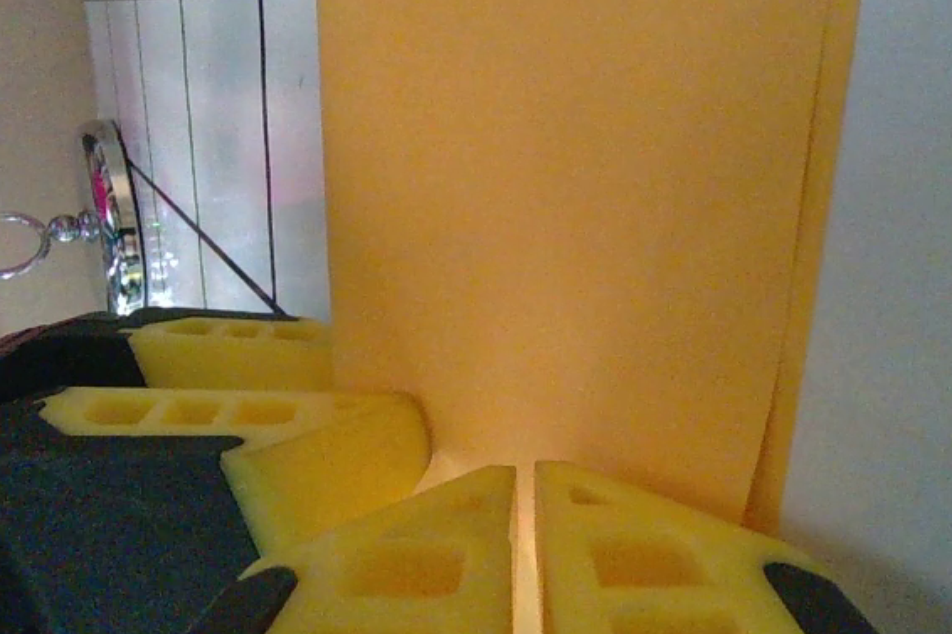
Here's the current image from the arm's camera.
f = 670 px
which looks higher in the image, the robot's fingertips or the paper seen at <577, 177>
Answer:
the paper seen at <577, 177>
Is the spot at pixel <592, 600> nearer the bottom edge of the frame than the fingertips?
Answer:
yes
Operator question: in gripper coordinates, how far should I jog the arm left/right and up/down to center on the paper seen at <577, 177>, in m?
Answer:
right 0.008 metres; up 0.039 metres
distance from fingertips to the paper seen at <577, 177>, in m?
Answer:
0.046 metres
